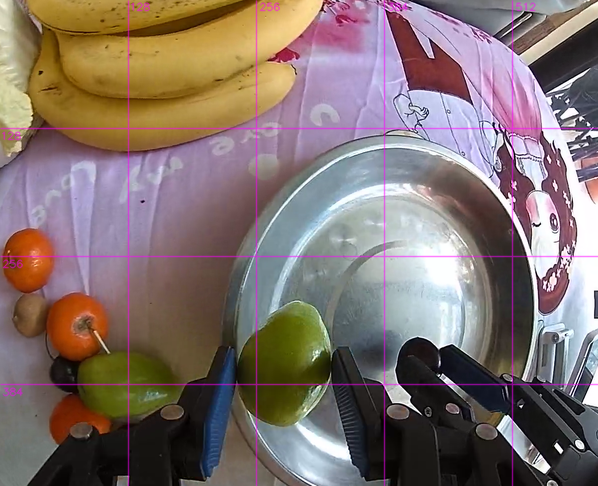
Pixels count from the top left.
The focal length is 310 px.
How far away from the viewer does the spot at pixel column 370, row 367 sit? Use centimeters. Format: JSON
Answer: {"result_cm": 18.1}
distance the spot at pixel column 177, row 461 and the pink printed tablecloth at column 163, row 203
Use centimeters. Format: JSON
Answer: {"result_cm": 14.3}
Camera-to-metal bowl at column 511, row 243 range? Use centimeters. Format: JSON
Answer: {"result_cm": 19.5}
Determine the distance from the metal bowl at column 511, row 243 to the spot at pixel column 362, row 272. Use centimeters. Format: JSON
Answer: {"result_cm": 12.7}
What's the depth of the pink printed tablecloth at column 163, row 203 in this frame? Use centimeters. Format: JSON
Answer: {"result_cm": 16.7}
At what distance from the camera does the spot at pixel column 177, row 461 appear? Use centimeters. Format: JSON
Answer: {"result_cm": 5.8}
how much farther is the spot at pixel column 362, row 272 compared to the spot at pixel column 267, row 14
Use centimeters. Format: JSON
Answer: {"result_cm": 5.3}
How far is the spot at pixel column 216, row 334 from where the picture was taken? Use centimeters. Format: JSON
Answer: {"result_cm": 16.2}
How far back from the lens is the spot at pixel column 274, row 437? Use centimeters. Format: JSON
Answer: {"result_cm": 14.0}
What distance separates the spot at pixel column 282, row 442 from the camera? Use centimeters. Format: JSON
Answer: {"result_cm": 14.2}
